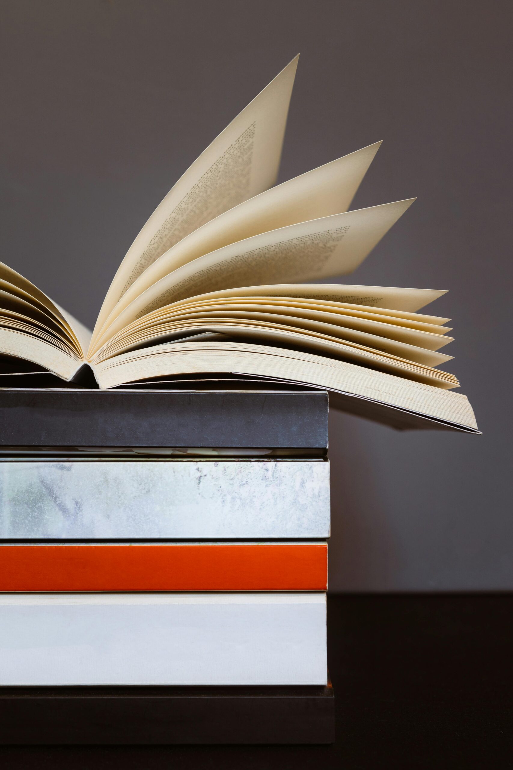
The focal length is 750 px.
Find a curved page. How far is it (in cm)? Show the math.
Position in the image: (213, 181)
Edge pixels: (93, 333), (296, 56)
Apparent size = sqrt((296 - 93)**2 + (333 - 56)**2) = 343 px
Actual size ~ 12.1 cm
Depth = focal length * actual size / apparent size = 750 * 12.1 / 343 = 26.5 cm
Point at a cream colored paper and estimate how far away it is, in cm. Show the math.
Position in the image: (272, 260)
Edge pixels: (92, 345), (410, 202)
Apparent size = sqrt((410 - 92)**2 + (345 - 202)**2) = 349 px
Actual size ~ 11.7 cm
Depth = focal length * actual size / apparent size = 750 * 11.7 / 349 = 25.1 cm
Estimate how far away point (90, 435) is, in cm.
22.3
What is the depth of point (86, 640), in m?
0.22
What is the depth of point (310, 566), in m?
0.22
